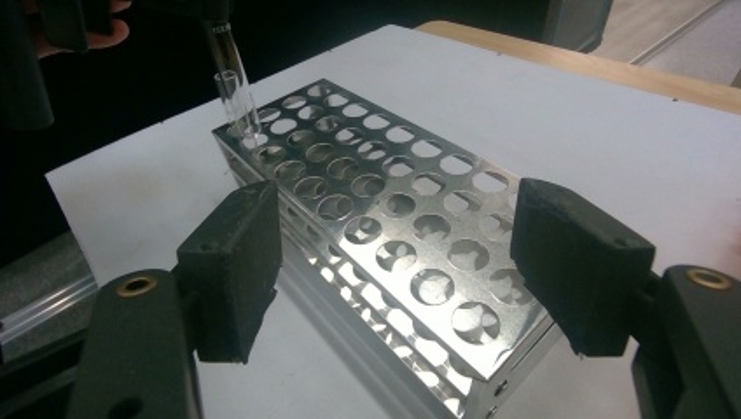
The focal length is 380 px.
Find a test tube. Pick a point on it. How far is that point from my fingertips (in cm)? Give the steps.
Where the fingertips would meet: at (400, 231), depth ≈ 11.2 cm
Test tube: at (233, 84), depth ≈ 23.7 cm
Ahead = object depth - fingertip depth = 23.7 - 11.2 = 12.5 cm
Right of the fingertips ≈ -9.4 cm
Down from the fingertips ≈ -8.5 cm
Distance = sqrt(ahead^2 + right^2 + down^2) = sqrt(12.5^2 + (-9.4)^2 + (-8.5)^2) = 17.8 cm
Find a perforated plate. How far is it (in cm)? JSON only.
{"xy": [399, 205], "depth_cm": 19.8}
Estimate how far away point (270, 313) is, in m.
0.245
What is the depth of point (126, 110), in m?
0.941
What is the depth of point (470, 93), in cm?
42.1
